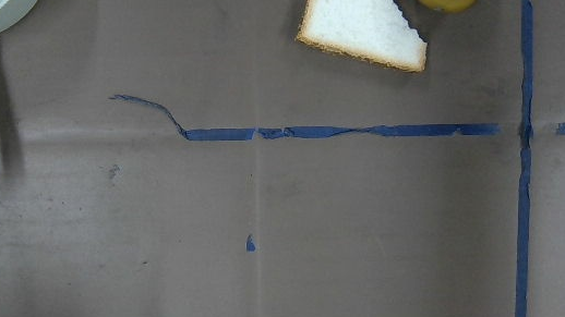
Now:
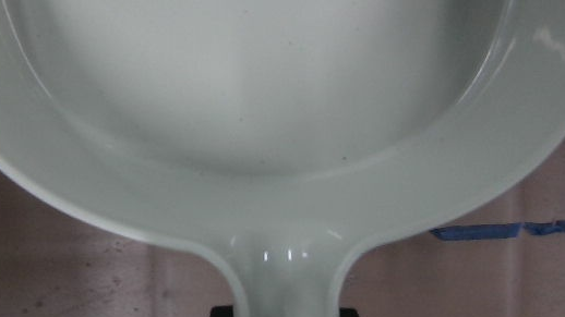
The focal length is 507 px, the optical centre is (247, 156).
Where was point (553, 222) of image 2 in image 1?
[282, 128]
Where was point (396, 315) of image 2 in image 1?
[151, 201]
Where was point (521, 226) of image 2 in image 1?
[256, 130]
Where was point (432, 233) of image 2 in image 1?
[180, 134]
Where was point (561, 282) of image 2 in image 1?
[289, 178]
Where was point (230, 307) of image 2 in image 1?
moved
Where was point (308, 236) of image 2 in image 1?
out of view
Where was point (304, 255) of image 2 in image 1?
out of view
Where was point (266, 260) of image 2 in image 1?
out of view
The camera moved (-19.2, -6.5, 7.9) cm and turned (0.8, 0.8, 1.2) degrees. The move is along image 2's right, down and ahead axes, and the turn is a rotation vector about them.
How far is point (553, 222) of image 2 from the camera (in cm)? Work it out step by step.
Match in image 1: (282, 128)
Lens distortion: small
Corrected for the turn = (282, 128) rotated by (-0.8, -0.8, -1.2) degrees = (274, 134)
Parallax in x = 274 − 553 = -279 px
Pixels from centre = 274 − 247 = 27 px
Depth = (focal length × move right − pixels from centre × move ahead) / parallax = (507 × (-19.2) − 27 × 7.9) / (-279) = (-9734.4 − 213.3) / (-279) = -9947.7 / (-279) = 35.7 cm
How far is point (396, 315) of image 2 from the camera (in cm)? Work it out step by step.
Match in image 1: (151, 201)
Lens distortion: small
Corrected for the turn = (151, 201) rotated by (-0.8, -0.8, -1.2) degrees = (145, 210)
Parallax in x = 145 − 396 = -251 px
Pixels from centre = 145 − 247 = -102 px
Depth = (focal length × move right − pixels from centre × move ahead) / parallax = (507 × (-19.2) − (-102) × 7.9) / (-251) = (-9734.4 − (-805.8)) / (-251) = -8928.6 / (-251) = 35.6 cm
